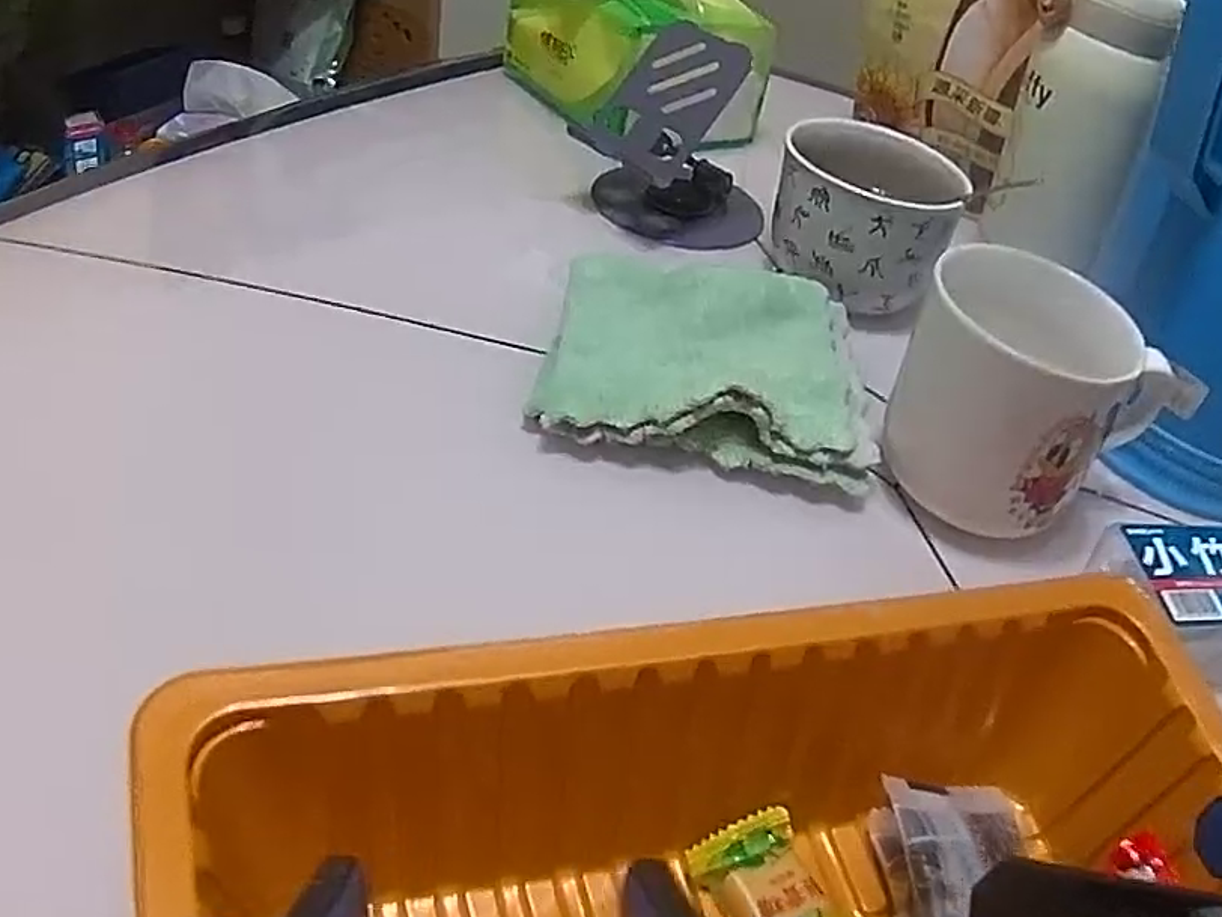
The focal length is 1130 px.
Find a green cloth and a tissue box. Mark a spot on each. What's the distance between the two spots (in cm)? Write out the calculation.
Green cloth: at (718, 360), depth ≈ 40.1 cm
Tissue box: at (568, 47), depth ≈ 56.3 cm
Difference across the image ≈ 22.2 cm
Depth difference = 56.3 − 40.1 = 16.2 cm
Distance = √(difference across the image² + depth difference²) = √(22.2² + 16.2²) = 27.5 cm
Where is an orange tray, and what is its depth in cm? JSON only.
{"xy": [500, 782], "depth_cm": 25.7}
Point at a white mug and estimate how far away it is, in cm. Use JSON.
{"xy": [1027, 366], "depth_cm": 32.5}
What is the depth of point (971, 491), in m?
0.367
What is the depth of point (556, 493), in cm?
38.5
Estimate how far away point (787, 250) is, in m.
0.468
